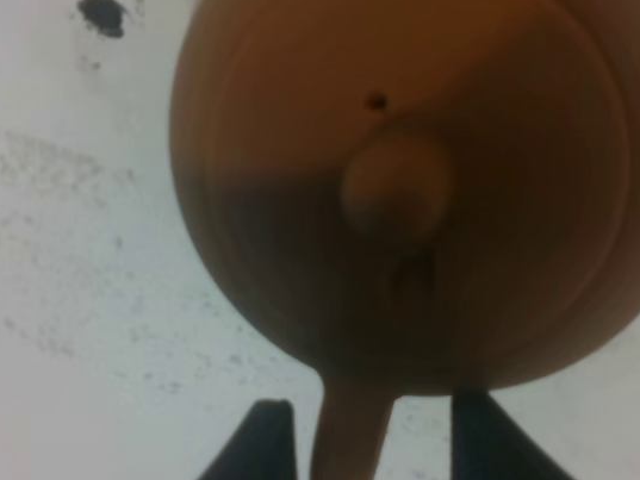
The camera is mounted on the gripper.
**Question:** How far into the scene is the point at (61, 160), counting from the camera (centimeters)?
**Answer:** 19.5 centimetres.

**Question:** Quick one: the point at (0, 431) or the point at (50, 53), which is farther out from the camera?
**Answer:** The point at (0, 431).

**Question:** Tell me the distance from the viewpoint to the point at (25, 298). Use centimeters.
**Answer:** 21.2 centimetres.

